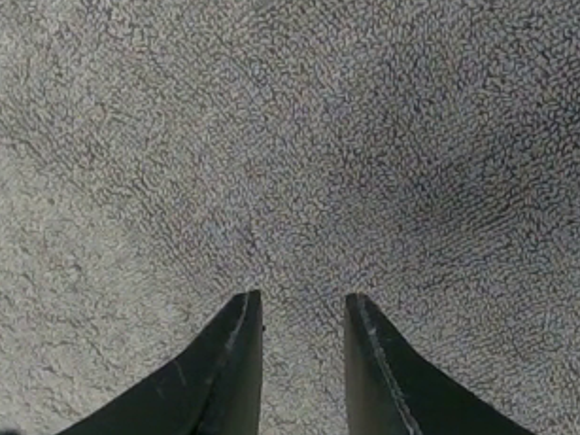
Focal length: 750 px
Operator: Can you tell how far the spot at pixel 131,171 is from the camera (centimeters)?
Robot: 19.4 cm
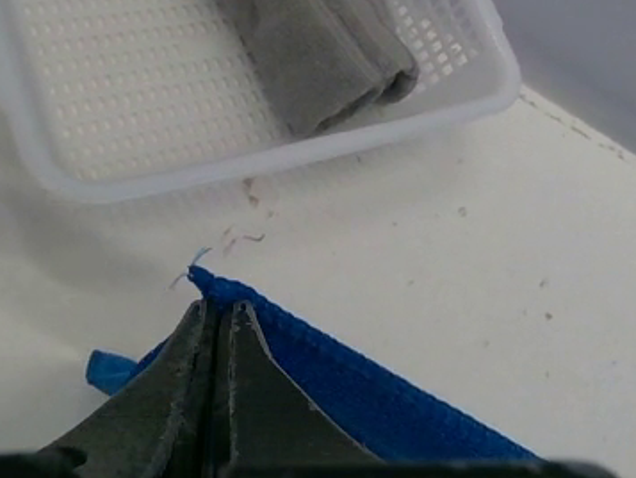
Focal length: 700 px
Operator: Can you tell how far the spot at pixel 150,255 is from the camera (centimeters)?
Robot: 44.7 cm
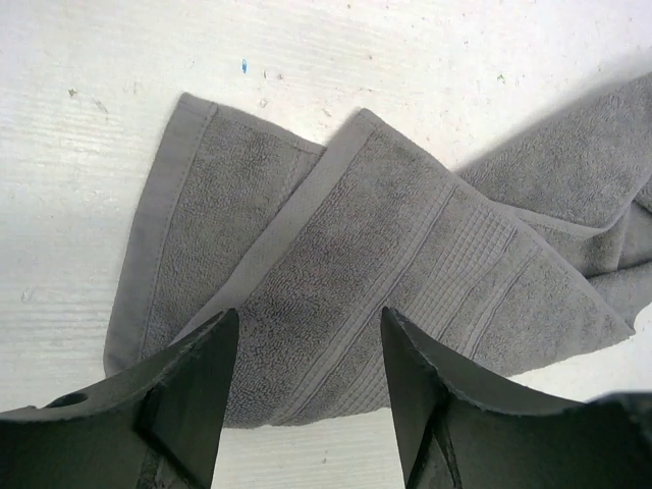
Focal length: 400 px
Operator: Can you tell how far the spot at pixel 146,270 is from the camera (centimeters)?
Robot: 19.1 cm
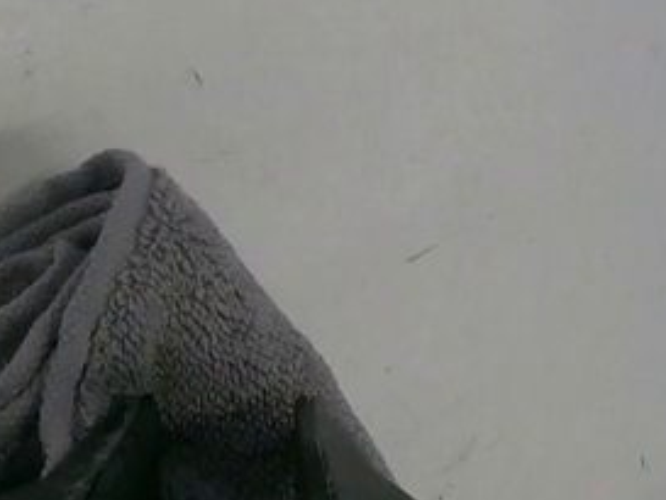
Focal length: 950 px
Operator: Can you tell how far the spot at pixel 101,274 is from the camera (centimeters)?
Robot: 14.3 cm
